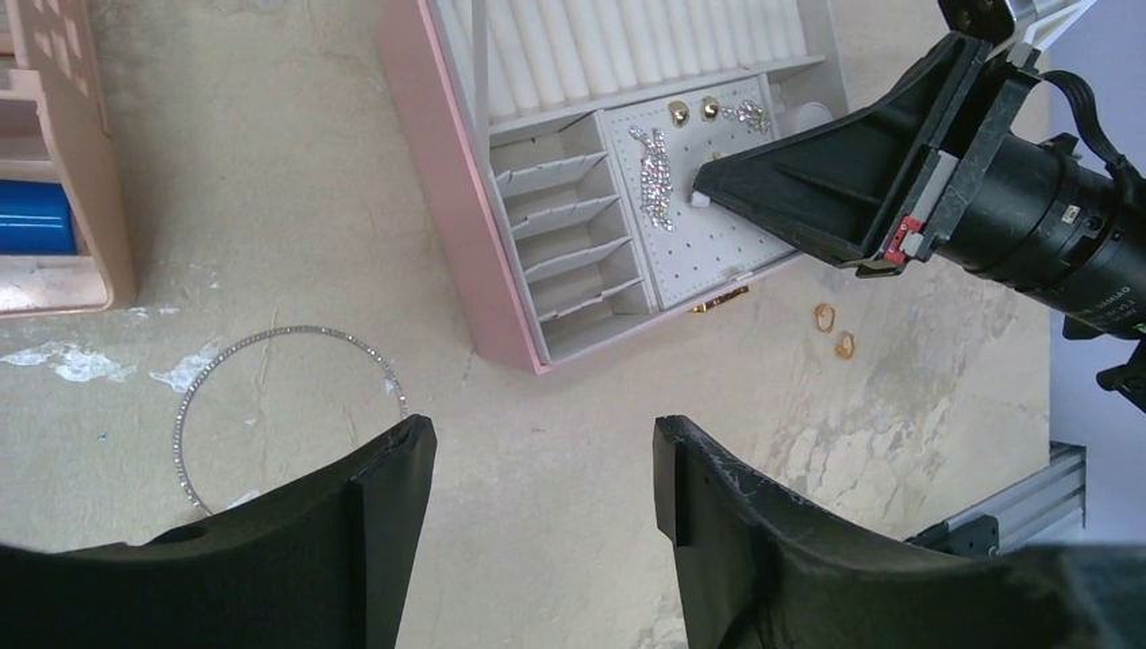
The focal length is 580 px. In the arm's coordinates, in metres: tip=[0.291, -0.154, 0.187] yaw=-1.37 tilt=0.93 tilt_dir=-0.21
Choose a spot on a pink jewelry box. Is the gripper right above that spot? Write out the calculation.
Pink jewelry box: pixel (566, 269)
Where the gripper would land: (406, 375)
Offset right in the picture: about 0.058 m
Offset up in the picture: about 0.053 m
Picture right, in the arm's axes = (cos(yaw), sin(yaw)) = (cos(-1.37), sin(-1.37)) = (0.199, -0.980)
Picture up, in the arm's axes = (-sin(yaw), cos(yaw)) = (0.980, 0.199)
Move = offset right * picture right + offset up * picture up = 0.058 * (0.199, -0.980) + 0.053 * (0.980, 0.199) = (0.063, -0.046) m
New position = tip + move = (0.291, -0.154) + (0.063, -0.046) = (0.354, -0.200) m
Distance to move = sqrt(0.063^2 + (-0.046)^2) = 0.078 m
Lined up (within 0.02 m)? 0.078 >= 0.02, so no
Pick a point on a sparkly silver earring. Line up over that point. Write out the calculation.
Sparkly silver earring: pixel (654, 161)
Where the gripper would land: (406, 375)
Offset right in the picture: about 0.098 m
Offset up in the picture: about 0.105 m
Picture right, in the arm's axes = (cos(yaw), sin(yaw)) = (cos(-1.37), sin(-1.37)) = (0.199, -0.980)
Picture up, in the arm's axes = (-sin(yaw), cos(yaw)) = (0.980, 0.199)
Move = offset right * picture right + offset up * picture up = 0.098 * (0.199, -0.980) + 0.105 * (0.980, 0.199) = (0.122, -0.075) m
New position = tip + move = (0.291, -0.154) + (0.122, -0.075) = (0.413, -0.229) m
Distance to move = sqrt(0.122^2 + (-0.075)^2) = 0.143 m
Lined up to begin with (within 0.02 m)? 0.143 >= 0.02, so no
